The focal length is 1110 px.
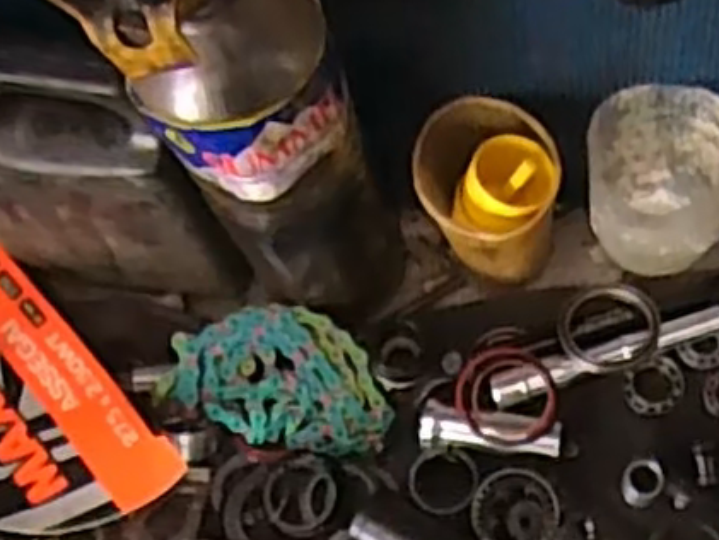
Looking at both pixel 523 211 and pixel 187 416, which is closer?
pixel 523 211

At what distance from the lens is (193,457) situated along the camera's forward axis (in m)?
0.573

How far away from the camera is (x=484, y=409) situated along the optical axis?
54.0 centimetres

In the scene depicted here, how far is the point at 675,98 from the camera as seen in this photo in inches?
20.94

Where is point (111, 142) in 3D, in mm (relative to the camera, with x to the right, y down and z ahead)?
(-105, -54, 493)

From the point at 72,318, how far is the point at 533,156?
0.831ft

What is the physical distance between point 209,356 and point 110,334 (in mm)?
60

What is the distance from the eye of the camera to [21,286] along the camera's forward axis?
0.611 m

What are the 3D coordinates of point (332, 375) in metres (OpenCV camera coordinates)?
(-0.013, 0.053, 0.564)

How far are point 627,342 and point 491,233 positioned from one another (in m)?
0.094

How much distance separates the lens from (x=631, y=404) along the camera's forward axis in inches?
21.69

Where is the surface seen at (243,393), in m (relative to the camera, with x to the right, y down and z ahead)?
(-0.058, 0.063, 0.574)

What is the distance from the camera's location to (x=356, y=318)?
59.0cm

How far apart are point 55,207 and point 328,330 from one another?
14.1 centimetres

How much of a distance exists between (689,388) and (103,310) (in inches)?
12.03

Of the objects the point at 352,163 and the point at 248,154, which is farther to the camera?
the point at 352,163

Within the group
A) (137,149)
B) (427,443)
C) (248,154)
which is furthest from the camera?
(427,443)

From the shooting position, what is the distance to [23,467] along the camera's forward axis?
0.571 metres

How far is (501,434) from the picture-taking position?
53.4 cm

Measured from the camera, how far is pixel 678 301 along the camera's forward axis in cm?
56.4

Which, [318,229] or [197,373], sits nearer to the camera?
[318,229]

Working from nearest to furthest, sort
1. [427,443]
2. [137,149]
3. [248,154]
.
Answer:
[248,154] < [137,149] < [427,443]

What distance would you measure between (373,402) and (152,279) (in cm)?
13.2
